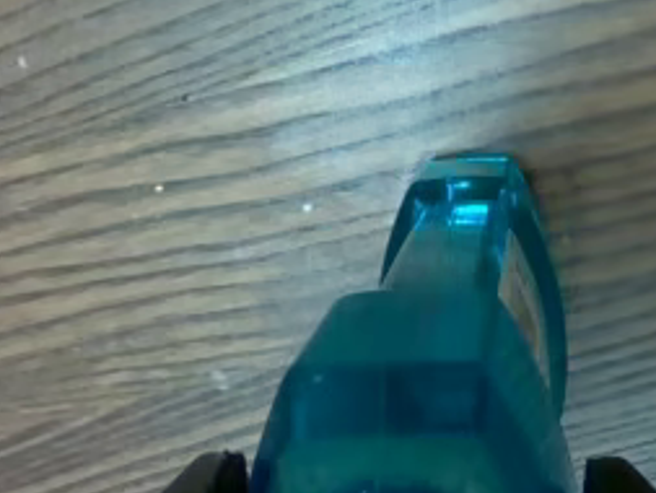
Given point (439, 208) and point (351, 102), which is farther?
point (351, 102)

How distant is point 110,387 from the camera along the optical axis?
239 millimetres

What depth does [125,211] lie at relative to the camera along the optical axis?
0.735ft

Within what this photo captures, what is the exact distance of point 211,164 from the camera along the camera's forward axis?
216mm

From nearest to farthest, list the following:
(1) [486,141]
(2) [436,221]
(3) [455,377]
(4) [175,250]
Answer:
(3) [455,377] → (2) [436,221] → (1) [486,141] → (4) [175,250]

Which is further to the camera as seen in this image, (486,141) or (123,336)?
(123,336)

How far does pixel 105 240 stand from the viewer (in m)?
0.227

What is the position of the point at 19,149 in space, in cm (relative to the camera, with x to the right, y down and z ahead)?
(-8.0, -2.6, 22.6)

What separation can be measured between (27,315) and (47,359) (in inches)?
0.53

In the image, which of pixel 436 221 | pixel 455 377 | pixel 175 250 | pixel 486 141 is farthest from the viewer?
pixel 175 250

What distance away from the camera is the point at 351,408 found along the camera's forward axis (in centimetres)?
9.1

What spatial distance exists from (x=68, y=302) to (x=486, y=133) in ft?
0.395

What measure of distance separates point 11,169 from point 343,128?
3.52 inches

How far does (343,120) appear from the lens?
205 mm

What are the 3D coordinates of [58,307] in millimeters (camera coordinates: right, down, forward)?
(-72, 16, 236)

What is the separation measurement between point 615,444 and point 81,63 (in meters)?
0.167

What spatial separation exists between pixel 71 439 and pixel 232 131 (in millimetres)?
101

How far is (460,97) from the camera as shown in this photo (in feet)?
0.648

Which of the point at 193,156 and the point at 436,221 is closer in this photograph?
the point at 436,221

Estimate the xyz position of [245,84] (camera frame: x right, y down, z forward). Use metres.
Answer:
(-0.020, -0.040, 0.208)

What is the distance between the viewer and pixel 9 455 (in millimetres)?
252

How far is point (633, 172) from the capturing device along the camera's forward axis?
19.3cm

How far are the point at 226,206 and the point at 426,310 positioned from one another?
12.0cm
